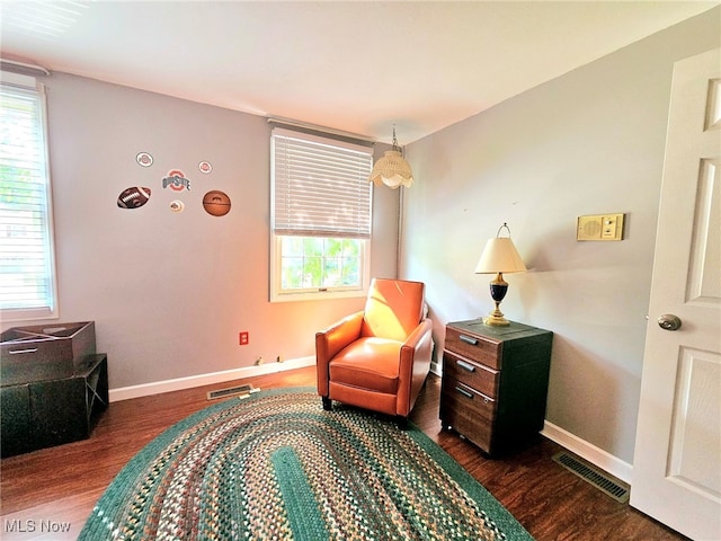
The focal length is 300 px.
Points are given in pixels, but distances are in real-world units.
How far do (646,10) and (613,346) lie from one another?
5.43ft

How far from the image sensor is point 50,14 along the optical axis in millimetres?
1497

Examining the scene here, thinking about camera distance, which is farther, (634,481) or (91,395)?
(91,395)

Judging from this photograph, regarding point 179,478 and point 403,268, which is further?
point 403,268

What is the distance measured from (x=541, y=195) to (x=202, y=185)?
2.57 m

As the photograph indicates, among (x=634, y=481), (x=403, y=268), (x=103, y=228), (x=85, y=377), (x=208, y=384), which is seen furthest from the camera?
(x=403, y=268)

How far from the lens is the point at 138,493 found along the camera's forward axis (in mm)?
1416

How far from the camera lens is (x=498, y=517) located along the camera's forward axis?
134cm

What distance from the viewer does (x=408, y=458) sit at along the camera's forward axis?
5.57ft

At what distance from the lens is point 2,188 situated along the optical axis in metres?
1.88

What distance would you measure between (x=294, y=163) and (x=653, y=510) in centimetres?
317

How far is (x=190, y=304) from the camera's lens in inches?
97.3

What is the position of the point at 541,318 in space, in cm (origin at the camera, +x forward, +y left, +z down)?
(201, -122, 32)

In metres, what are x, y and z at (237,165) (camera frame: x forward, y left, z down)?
(2.55, 1.06, -0.91)

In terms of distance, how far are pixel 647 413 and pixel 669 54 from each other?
1.74m

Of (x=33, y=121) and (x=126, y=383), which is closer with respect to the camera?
(x=33, y=121)

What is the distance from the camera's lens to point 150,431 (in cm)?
192

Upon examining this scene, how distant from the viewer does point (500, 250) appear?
1.92m

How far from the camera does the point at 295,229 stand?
2.80 m

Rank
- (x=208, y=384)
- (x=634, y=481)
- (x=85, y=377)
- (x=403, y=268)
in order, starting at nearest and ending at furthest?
(x=634, y=481)
(x=85, y=377)
(x=208, y=384)
(x=403, y=268)

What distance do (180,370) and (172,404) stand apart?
0.99 ft

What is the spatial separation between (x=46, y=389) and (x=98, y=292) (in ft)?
2.27

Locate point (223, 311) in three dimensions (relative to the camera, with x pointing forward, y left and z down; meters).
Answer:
(2.60, 1.20, 0.36)
